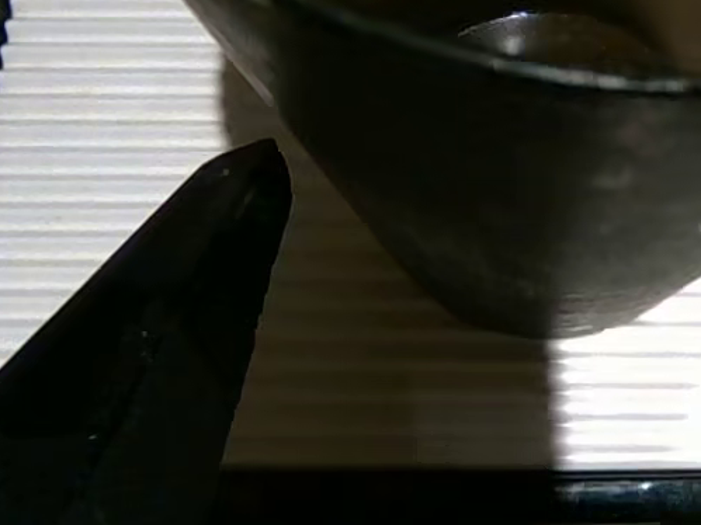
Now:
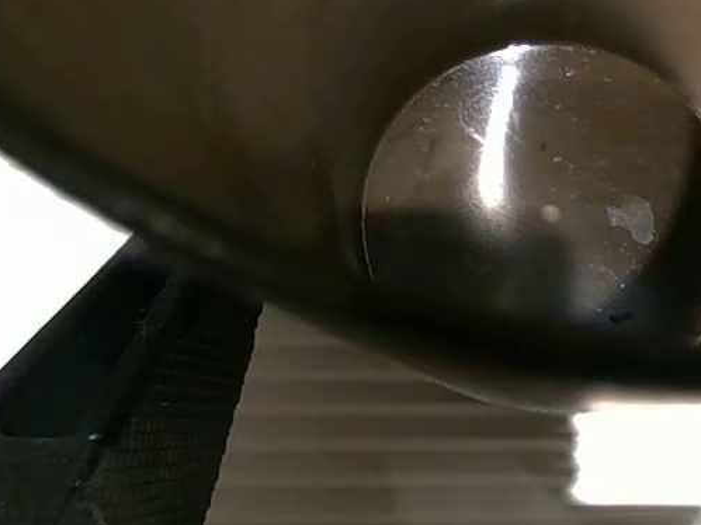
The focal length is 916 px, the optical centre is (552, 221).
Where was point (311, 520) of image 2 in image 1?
[334, 431]
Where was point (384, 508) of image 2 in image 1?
[399, 421]
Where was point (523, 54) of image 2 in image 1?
[522, 21]
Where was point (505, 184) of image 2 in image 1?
hidden
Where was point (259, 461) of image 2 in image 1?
[287, 380]
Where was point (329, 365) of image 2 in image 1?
[349, 297]
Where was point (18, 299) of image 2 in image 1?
[71, 239]
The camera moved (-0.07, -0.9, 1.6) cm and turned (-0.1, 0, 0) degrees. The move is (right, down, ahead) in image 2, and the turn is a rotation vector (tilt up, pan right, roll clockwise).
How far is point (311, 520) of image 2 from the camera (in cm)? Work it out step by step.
Match in image 1: (334, 431)
Lens distortion: small
Without the rotation = (334, 431) rotated by (0.1, 0, 0) degrees = (334, 429)
Disparity in y = 429 - 520 = -91 px
Pixels from centre = 429 - 221 = 208 px
Depth = (focal length · move down - pixels from centre · move ahead) / disparity = (916 · (-0.9) - 208 · 1.6) / (-91) = (-824.4 - 332.8) / (-91) = -1157.2 / (-91) = 12.7 cm
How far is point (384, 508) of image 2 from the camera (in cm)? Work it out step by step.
Match in image 1: (399, 421)
Lens distortion: small
Without the rotation = (399, 421) rotated by (0.1, 0, 0) degrees = (399, 419)
Disparity in y = 419 - 508 = -89 px
Pixels from centre = 419 - 221 = 198 px
Depth = (focal length · move down - pixels from centre · move ahead) / disparity = (916 · (-0.9) - 198 · 1.6) / (-89) = (-824.4 - 316.8) / (-89) = -1141.2 / (-89) = 12.8 cm
